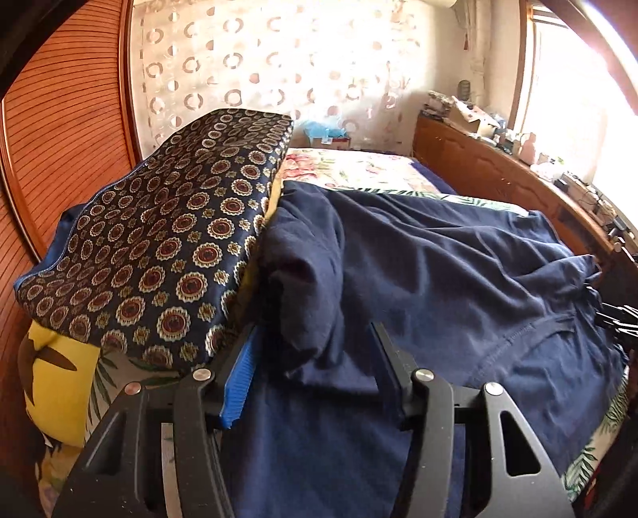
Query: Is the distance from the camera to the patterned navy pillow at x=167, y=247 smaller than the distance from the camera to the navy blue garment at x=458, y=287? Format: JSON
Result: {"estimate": true}
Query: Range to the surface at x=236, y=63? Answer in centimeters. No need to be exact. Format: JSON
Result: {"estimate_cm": 126}
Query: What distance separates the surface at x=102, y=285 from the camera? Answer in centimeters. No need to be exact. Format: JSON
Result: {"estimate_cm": 10}
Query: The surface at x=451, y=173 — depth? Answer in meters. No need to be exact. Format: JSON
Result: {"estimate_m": 1.52}
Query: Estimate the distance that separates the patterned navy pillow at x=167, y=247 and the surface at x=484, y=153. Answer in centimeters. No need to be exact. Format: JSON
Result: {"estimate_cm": 175}
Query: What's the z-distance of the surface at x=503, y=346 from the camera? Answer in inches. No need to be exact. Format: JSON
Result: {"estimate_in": 6}
